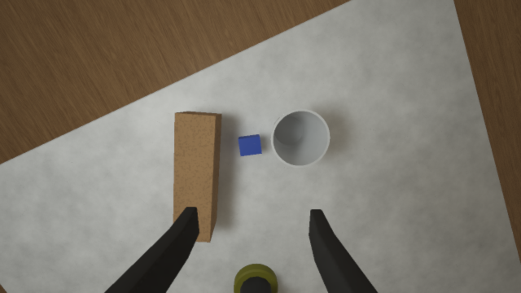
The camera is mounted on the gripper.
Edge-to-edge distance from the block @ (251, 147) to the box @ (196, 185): 3cm
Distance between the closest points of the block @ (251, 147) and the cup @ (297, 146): 2cm
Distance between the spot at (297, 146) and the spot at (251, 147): 8cm
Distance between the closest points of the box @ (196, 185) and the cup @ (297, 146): 8cm
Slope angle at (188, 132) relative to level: 0 deg
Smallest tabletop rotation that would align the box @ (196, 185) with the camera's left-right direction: 85 deg
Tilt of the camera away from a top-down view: 11 deg
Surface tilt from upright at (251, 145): 90 deg
